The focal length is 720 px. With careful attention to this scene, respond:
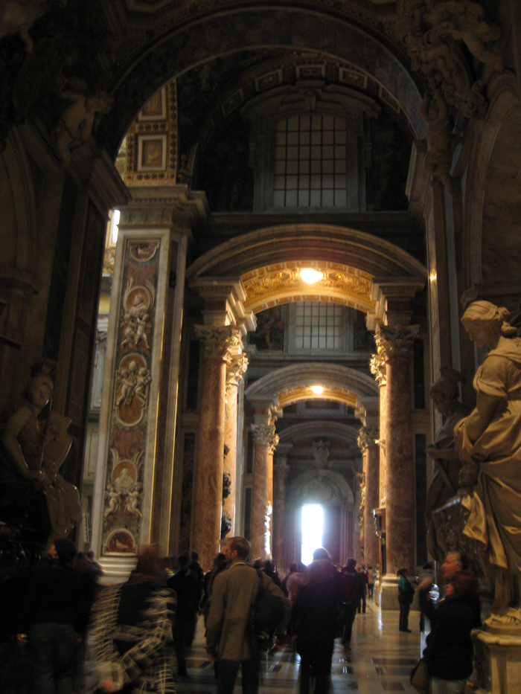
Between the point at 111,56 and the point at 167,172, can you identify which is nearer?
the point at 111,56

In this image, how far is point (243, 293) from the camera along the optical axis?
15.8 metres

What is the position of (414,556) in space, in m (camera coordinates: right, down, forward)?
(2.87, 3.88, 13.35)

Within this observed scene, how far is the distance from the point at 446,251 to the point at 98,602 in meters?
5.75

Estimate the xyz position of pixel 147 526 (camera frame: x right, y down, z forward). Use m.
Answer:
(-1.92, 3.05, 12.23)

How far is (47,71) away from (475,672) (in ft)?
21.1

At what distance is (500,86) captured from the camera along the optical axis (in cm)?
647

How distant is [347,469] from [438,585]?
92.1ft

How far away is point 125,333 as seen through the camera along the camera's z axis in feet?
43.5

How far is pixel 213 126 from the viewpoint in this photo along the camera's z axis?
51.2ft

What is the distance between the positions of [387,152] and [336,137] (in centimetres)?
128

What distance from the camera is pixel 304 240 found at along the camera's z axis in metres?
15.0

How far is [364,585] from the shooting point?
16.5 m

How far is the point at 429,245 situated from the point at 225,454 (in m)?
9.06

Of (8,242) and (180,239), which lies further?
(180,239)

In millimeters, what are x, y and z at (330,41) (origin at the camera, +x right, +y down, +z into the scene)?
(962, -4229, 9945)

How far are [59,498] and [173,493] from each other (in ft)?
24.8

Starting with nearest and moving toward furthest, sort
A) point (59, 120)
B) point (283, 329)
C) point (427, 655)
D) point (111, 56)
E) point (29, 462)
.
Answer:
point (427, 655) < point (29, 462) < point (59, 120) < point (111, 56) < point (283, 329)

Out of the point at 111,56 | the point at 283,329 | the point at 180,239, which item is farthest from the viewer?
the point at 283,329

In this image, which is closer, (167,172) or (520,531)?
(520,531)

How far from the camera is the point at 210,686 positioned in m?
6.31

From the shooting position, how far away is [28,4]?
225 inches

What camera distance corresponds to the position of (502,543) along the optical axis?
183 inches
